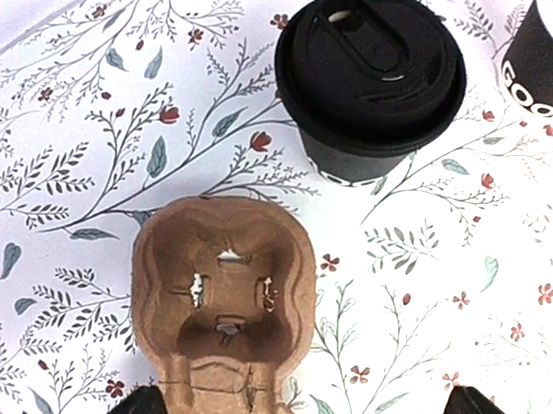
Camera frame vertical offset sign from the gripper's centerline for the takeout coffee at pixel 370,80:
up
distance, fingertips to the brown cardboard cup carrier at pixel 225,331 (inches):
7
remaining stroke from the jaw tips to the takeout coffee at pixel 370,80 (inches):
4
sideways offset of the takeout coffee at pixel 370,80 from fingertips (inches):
right: 1
